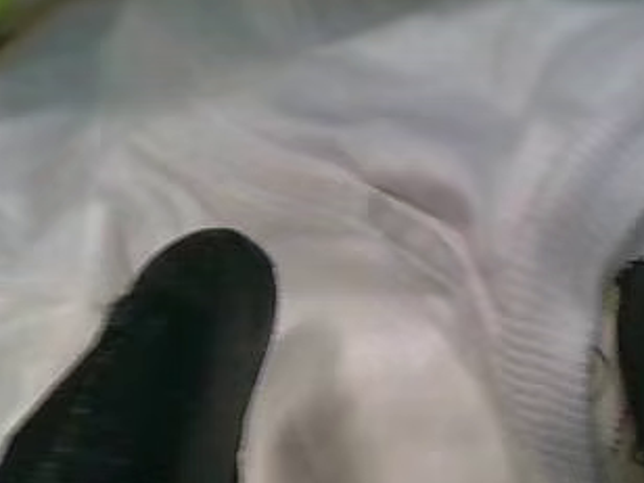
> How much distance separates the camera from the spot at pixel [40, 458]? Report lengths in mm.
Somewhere near 66 mm.
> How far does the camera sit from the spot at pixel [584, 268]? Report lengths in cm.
It's roughly 10.4 cm from the lens.
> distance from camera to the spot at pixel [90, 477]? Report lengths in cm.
I'd say 6.5 cm.
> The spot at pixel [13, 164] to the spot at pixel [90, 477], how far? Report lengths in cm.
Straight line: 12.8 cm.
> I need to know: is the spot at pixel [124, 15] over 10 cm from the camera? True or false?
true
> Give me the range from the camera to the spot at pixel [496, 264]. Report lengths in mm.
Maybe 112 mm.
